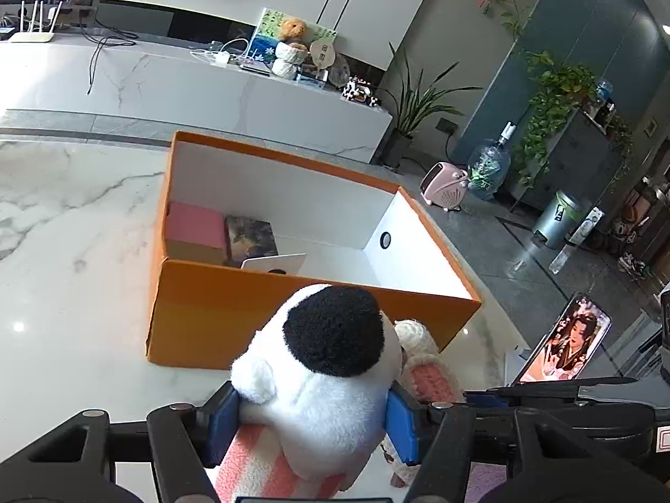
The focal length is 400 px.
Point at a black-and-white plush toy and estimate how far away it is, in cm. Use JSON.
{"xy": [313, 378], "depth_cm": 12.2}
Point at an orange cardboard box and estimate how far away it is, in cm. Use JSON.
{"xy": [358, 228], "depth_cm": 51.5}
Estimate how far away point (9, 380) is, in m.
0.242
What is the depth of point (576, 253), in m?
2.778
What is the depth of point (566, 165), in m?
2.408
